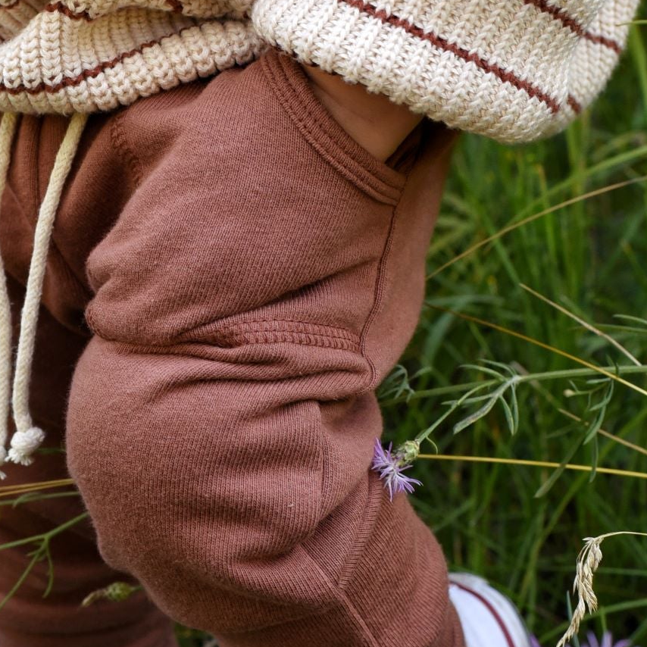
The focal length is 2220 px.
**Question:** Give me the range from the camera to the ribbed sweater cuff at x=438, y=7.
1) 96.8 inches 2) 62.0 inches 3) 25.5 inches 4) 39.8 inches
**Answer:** 3) 25.5 inches

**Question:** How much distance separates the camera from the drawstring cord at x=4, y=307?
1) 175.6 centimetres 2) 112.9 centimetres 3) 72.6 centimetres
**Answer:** 3) 72.6 centimetres

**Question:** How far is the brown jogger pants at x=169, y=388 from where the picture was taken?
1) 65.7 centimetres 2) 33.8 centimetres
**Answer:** 1) 65.7 centimetres

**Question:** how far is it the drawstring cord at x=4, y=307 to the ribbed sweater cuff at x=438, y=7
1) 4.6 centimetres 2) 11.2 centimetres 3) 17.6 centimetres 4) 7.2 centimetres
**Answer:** 3) 17.6 centimetres

